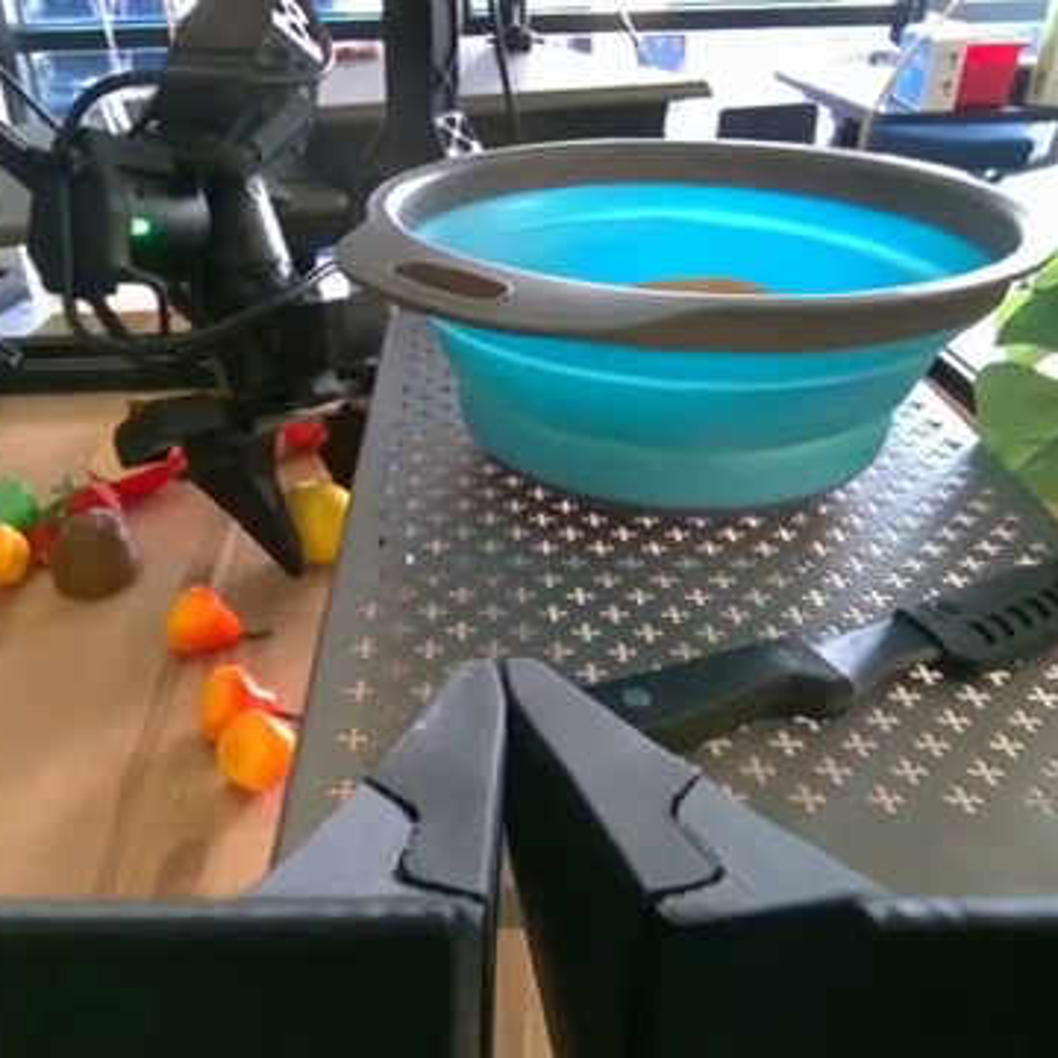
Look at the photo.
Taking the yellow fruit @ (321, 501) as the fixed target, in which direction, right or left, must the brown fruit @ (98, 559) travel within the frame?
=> right
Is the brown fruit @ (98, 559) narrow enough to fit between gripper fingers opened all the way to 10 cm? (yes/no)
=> yes
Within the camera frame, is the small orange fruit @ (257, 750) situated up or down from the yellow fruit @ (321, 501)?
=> down
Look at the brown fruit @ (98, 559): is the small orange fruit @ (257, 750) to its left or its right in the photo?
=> right
